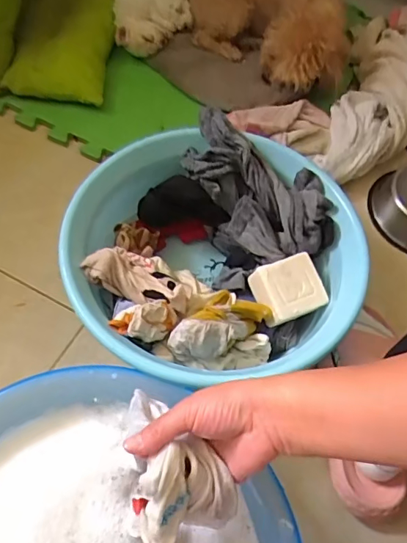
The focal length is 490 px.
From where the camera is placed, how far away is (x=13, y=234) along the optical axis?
2.297 feet

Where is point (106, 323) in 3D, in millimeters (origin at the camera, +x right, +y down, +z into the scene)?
(-102, 55, 507)

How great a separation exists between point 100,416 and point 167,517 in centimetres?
14.8

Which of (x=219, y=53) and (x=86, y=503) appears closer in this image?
(x=86, y=503)

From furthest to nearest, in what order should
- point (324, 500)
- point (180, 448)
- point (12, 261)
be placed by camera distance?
point (12, 261), point (324, 500), point (180, 448)

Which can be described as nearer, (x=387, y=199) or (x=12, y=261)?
(x=12, y=261)

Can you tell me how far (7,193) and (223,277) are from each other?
0.362 meters

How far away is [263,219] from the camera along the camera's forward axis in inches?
25.00

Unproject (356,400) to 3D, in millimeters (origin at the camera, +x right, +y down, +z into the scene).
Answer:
(102, 86, 325)

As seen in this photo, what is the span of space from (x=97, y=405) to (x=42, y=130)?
503mm

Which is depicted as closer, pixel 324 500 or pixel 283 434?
pixel 283 434

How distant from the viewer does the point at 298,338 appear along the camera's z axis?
1.955ft

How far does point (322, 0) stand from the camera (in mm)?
826

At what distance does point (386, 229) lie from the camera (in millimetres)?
771

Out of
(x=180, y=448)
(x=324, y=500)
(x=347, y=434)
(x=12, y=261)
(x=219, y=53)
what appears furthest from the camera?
(x=219, y=53)

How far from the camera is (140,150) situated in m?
0.608

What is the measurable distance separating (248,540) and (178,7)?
82.2 cm

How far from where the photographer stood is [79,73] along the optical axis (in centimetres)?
80.3

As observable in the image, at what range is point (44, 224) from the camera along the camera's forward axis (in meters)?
0.710

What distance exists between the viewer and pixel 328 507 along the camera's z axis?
0.550 metres

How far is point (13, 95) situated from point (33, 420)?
56.9 centimetres

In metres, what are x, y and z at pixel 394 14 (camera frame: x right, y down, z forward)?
(0.386, -0.521, 1.019)

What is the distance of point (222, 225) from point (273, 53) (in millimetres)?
316
